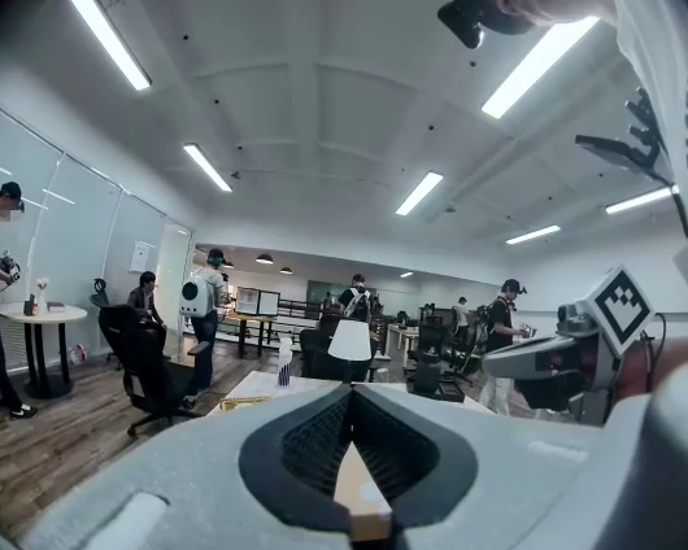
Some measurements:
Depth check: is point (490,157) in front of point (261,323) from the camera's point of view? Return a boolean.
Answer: True
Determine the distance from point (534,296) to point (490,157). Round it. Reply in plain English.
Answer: Just about 3.6 meters.
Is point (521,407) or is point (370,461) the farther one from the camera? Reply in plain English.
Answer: Point (521,407), it's more distant.
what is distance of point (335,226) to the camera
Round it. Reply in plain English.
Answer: 4.2 meters, roughly.
